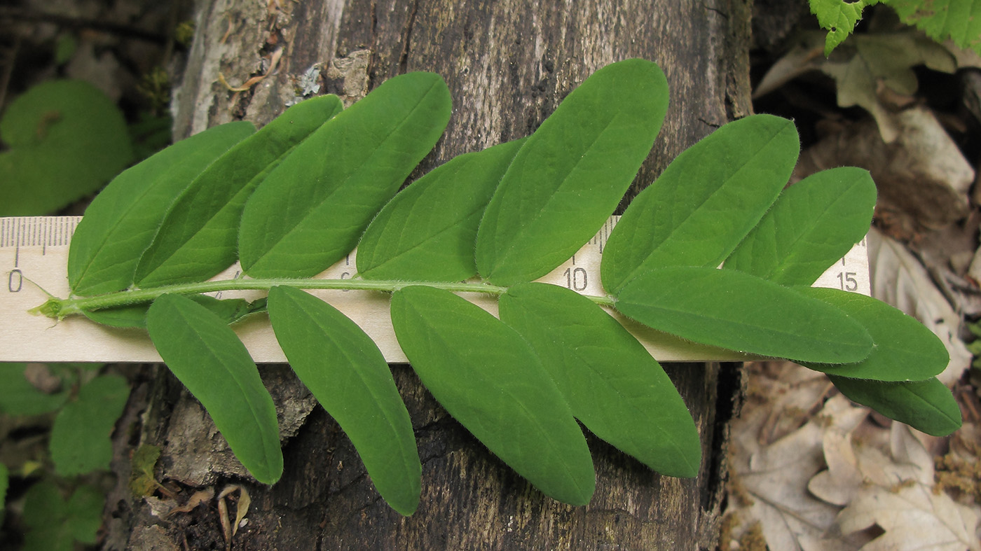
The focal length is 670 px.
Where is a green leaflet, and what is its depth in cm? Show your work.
Position in the image: (743, 316)
Edge pixels: (622, 290), (871, 343)
Size in the image = sqrt((871 - 622)**2 + (343 - 290)**2) = 255 px
Real size ~ 4.6 cm
Distance = focal length * real size / size in the image = 670 * 4.6 / 255 = 12.1 cm
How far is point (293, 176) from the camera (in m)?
0.129
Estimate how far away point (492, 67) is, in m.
0.152
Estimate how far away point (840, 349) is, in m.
0.117
